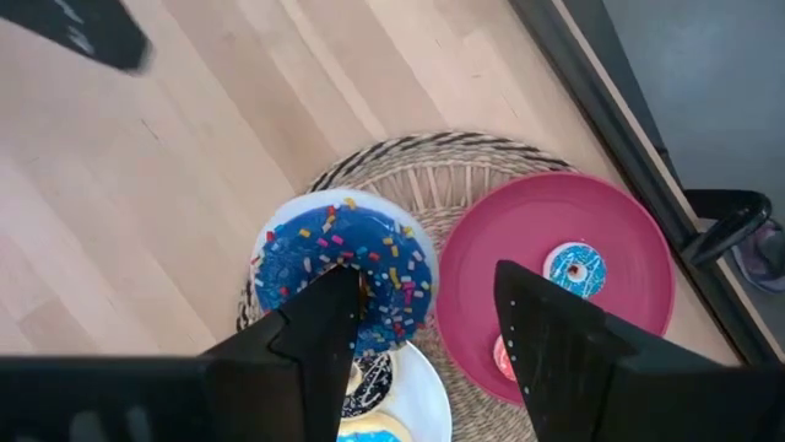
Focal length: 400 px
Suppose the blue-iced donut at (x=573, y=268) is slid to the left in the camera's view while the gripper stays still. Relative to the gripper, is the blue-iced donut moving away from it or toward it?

Toward it

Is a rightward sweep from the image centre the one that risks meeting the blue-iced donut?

Yes

